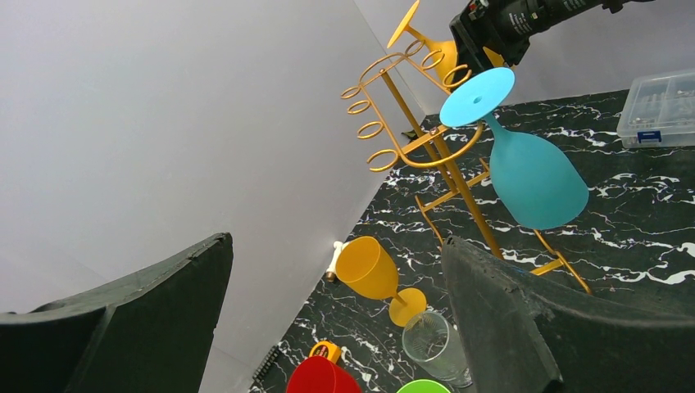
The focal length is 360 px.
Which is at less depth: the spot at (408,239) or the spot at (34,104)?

spot at (34,104)

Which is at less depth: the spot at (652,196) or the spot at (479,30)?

spot at (479,30)

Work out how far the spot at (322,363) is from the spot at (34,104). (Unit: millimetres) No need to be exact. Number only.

554

